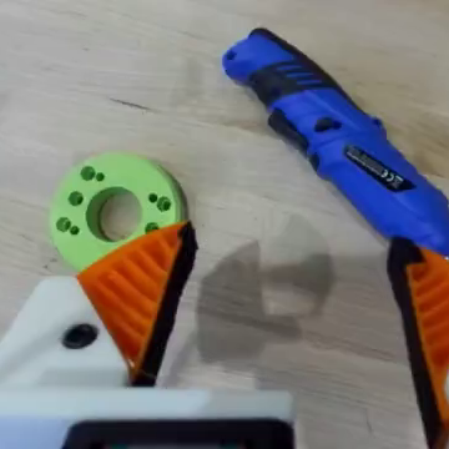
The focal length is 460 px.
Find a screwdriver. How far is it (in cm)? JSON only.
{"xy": [339, 131], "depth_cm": 29.7}
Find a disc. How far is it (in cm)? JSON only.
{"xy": [115, 212], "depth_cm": 32.5}
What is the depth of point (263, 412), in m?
0.110
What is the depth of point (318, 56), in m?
0.347
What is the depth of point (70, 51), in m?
0.348
